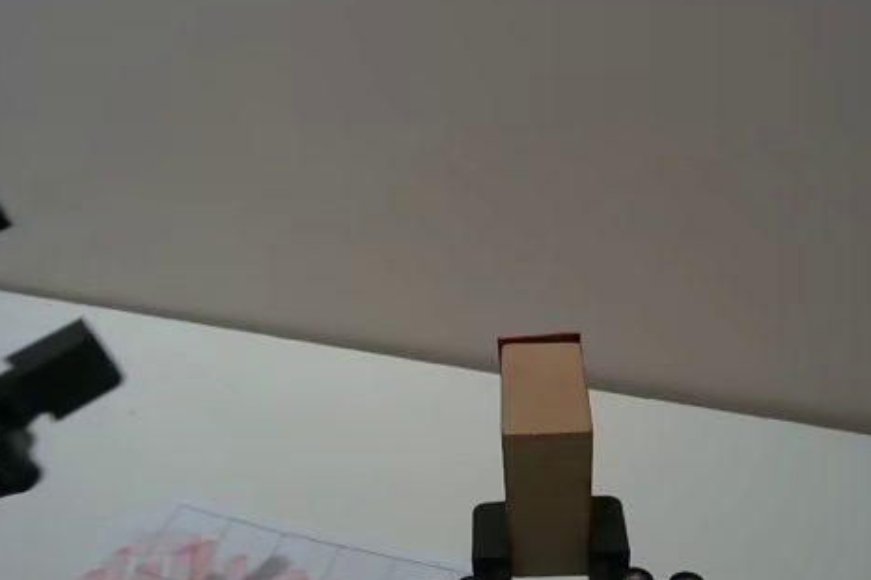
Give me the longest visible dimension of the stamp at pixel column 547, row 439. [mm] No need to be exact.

53

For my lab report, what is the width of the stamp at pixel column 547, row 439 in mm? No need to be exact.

18

